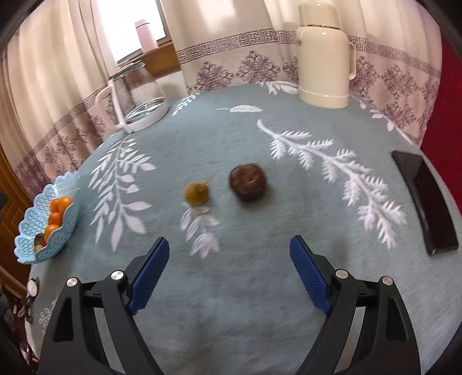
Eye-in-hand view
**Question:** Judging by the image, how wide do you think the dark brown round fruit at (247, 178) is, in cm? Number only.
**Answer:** 3.8

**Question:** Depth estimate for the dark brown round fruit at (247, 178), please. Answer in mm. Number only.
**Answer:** 178

